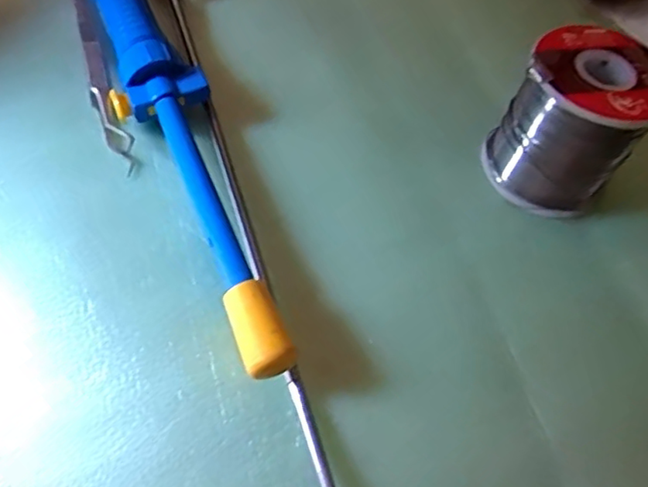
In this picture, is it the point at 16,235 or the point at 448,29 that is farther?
the point at 448,29

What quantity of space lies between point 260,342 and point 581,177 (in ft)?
0.553

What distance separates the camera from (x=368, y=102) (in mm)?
346

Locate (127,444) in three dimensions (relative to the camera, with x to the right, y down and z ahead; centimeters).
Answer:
(-7.5, 7.7, 23.0)

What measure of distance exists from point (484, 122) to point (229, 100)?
5.38 inches

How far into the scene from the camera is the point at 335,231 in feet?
0.939

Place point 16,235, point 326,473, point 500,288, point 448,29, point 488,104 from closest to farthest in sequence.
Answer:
1. point 326,473
2. point 16,235
3. point 500,288
4. point 488,104
5. point 448,29

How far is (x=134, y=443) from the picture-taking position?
23.1cm

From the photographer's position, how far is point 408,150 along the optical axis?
32.8 cm

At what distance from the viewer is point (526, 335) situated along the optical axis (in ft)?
0.908

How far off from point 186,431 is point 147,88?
160 mm

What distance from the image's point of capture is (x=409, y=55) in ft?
1.209

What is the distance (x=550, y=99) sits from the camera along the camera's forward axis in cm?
26.8

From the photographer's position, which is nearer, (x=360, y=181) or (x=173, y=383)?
(x=173, y=383)

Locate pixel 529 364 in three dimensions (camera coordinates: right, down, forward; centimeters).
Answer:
(8.7, 5.1, 26.9)

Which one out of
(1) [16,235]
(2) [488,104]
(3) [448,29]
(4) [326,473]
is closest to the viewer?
(4) [326,473]

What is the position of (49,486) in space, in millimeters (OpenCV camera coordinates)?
(-103, 92, 226)

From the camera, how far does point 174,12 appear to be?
1.116ft

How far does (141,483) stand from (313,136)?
18.5cm

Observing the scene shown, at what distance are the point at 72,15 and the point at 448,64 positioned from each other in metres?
0.218

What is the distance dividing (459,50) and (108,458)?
295mm

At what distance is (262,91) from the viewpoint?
0.331 m

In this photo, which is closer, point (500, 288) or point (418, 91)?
point (500, 288)
